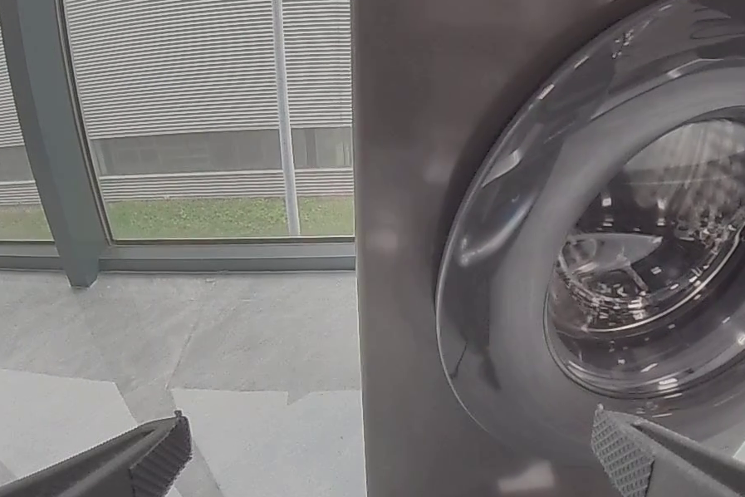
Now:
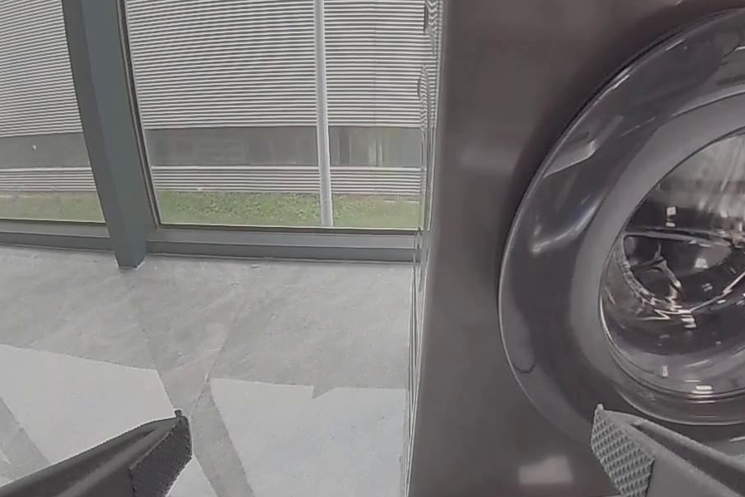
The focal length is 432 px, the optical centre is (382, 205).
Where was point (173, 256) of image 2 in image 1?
[125, 274]
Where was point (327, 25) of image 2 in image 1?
[287, 27]
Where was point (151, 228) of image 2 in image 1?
[103, 246]
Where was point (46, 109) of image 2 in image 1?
[1, 124]
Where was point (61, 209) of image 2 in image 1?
[22, 225]
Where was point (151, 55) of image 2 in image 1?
[111, 62]
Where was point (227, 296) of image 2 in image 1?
[188, 310]
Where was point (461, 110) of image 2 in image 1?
[385, 111]
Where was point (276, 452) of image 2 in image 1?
[233, 473]
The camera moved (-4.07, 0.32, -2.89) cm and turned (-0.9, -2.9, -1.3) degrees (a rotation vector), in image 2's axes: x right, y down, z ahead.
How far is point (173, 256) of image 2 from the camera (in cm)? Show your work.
Same point in image 1: (125, 274)
Lens distortion: too large to triangulate
Depth ≈ 120.3 cm
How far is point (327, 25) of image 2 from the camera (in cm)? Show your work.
Same point in image 1: (287, 27)
Lens distortion: too large to triangulate
Depth ≈ 99.4 cm
